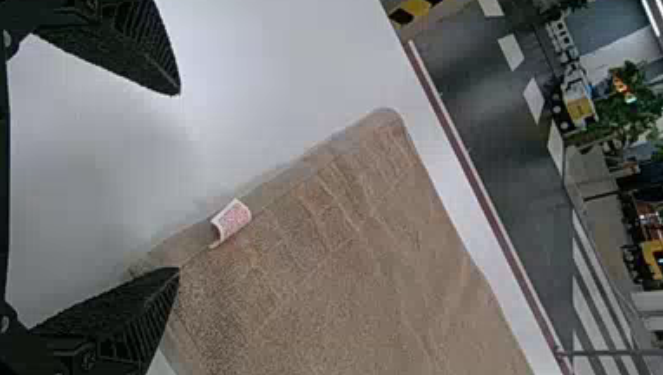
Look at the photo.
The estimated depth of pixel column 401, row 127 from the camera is 44 cm.
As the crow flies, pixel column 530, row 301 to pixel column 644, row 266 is 638 cm.
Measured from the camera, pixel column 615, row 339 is 496 cm away.
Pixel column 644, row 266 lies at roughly 749 cm from the camera.
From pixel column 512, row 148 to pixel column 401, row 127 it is 438 cm.
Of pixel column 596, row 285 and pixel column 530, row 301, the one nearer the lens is pixel column 530, row 301.
